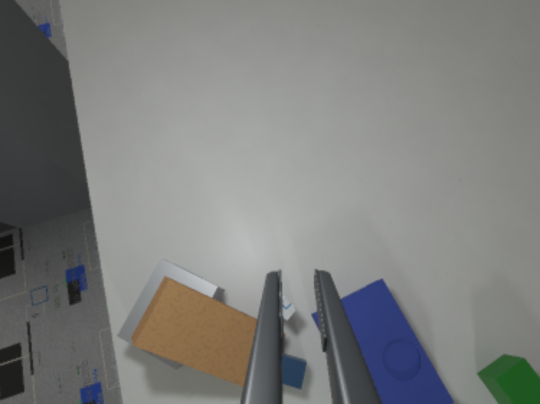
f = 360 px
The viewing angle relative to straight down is 17 degrees.
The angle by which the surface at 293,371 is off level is 0 degrees.
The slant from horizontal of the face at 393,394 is 0 degrees.
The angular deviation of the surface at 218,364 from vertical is 56 degrees.
